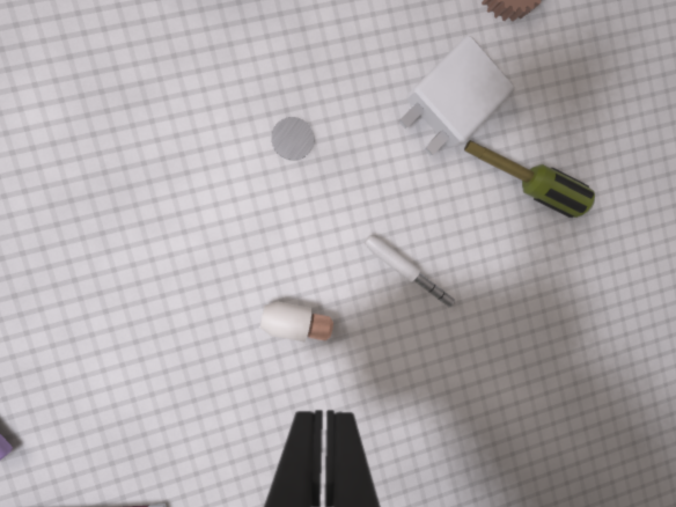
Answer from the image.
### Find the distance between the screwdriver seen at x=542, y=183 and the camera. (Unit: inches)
10.1 inches

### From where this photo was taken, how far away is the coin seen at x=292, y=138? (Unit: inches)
9.9 inches

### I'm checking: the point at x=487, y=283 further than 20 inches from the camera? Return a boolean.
false

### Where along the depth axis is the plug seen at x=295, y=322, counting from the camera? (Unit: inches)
9.4 inches

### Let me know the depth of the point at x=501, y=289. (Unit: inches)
10.9 inches

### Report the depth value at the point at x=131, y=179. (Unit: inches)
9.5 inches

